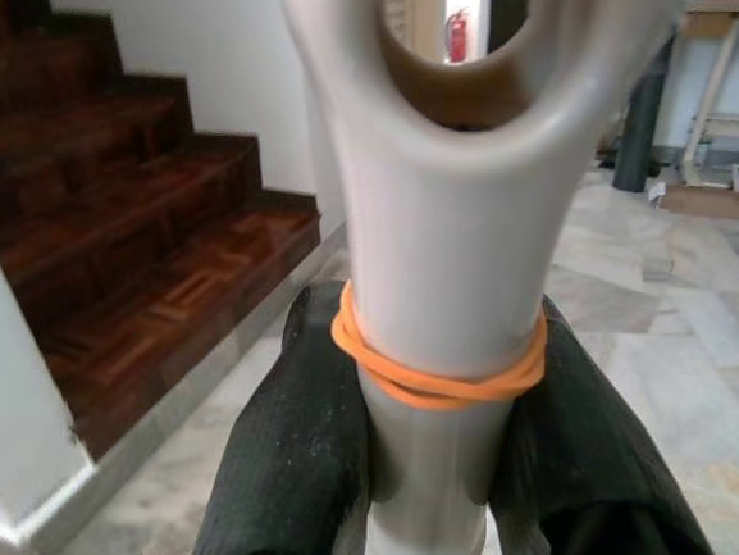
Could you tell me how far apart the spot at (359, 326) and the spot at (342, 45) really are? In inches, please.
Somewhere around 1.3 in.
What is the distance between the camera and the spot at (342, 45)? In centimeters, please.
Estimated at 6.1 cm.
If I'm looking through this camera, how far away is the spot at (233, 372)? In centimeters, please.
120.4 cm, roughly.
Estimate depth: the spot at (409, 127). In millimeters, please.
It's about 65 mm away.
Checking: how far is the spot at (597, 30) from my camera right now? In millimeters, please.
Estimated at 60 mm.
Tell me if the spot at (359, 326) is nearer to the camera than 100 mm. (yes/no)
yes
